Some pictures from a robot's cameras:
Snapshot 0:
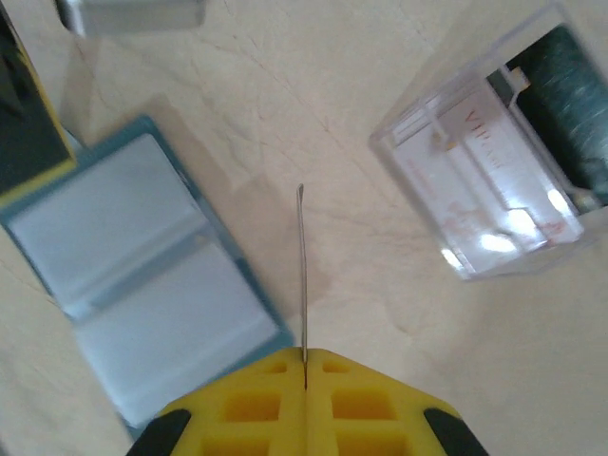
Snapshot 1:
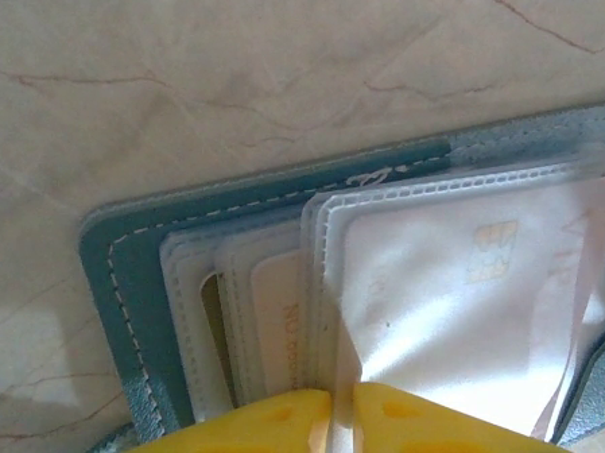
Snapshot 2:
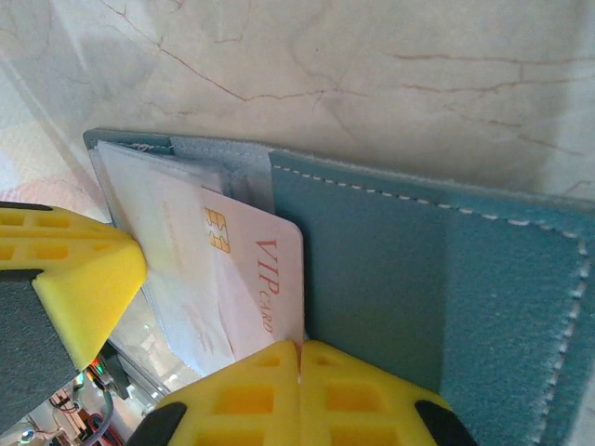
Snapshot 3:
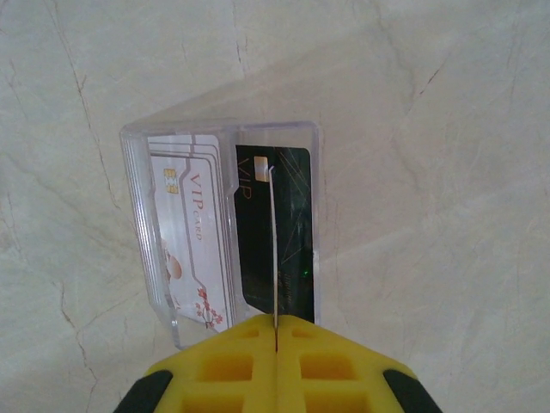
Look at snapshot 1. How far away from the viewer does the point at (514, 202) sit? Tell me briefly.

Close to 86 mm.

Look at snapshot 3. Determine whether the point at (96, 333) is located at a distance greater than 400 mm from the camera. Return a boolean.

False

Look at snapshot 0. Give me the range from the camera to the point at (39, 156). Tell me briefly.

That's 136 mm.

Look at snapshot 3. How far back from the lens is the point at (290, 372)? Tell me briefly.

About 63 mm.

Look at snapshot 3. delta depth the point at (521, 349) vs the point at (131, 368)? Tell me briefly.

About 69 mm.

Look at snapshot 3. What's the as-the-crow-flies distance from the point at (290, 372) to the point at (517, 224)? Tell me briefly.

Straight line: 249 mm.

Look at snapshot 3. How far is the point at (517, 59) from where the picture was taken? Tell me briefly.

I'd estimate 205 mm.

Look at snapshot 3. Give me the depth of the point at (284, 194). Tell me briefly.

133 mm from the camera.

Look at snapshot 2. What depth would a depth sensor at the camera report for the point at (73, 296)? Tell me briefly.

Somewhere near 102 mm.

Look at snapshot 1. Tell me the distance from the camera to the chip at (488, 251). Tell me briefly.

About 88 mm from the camera.

